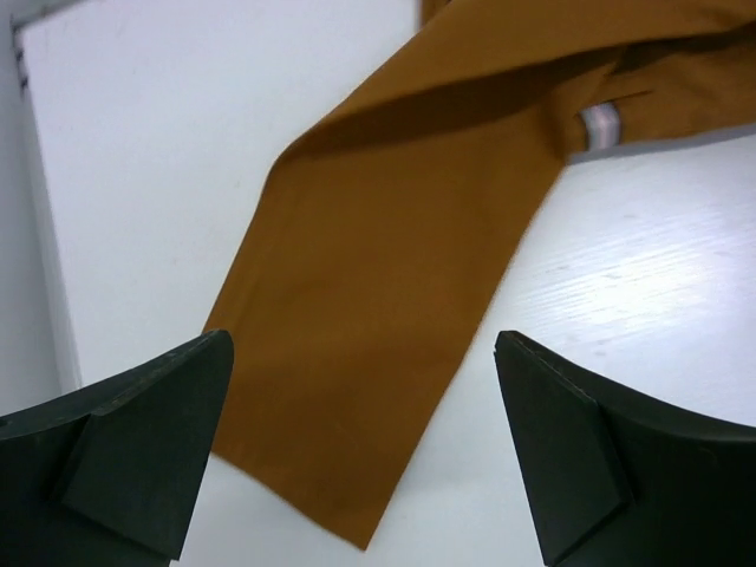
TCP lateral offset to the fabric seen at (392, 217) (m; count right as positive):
+0.014
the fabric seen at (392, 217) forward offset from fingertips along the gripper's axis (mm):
160
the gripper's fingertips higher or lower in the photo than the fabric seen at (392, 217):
lower
